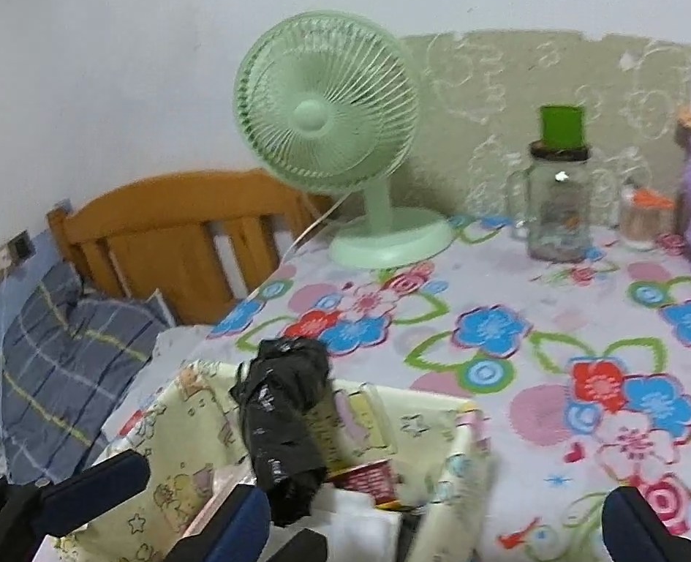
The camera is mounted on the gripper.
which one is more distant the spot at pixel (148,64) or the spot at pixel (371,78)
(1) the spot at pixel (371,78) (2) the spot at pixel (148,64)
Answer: (2) the spot at pixel (148,64)
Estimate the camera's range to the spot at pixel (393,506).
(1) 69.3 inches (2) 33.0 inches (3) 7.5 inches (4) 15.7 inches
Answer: (3) 7.5 inches
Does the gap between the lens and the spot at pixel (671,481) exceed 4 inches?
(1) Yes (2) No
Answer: (1) Yes
